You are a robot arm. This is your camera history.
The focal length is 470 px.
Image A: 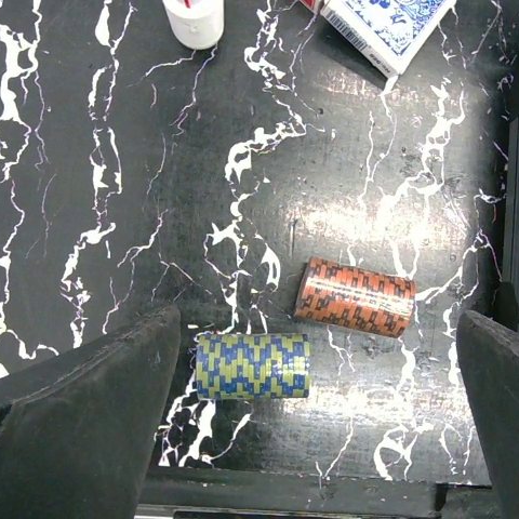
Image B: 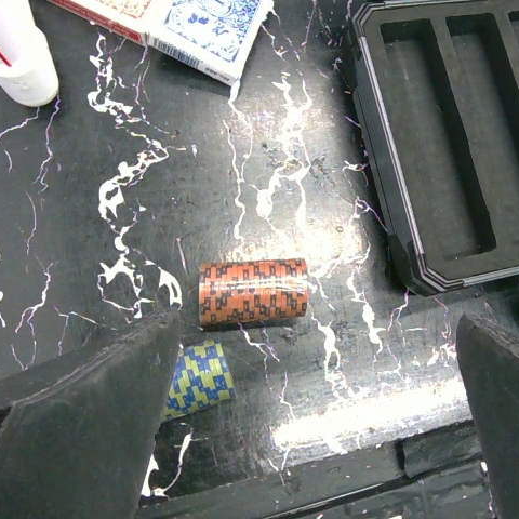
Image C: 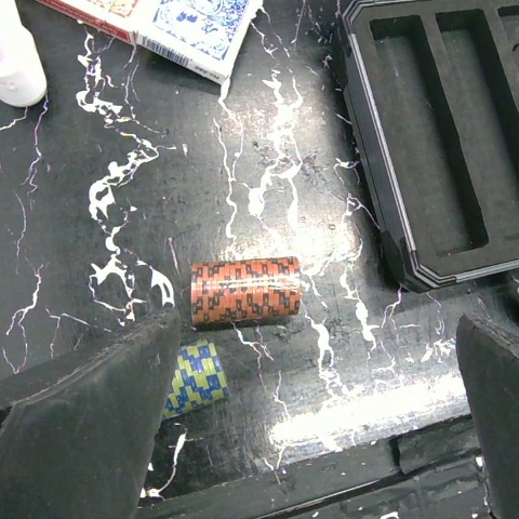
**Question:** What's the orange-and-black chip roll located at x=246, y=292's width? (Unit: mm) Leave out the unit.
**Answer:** 39

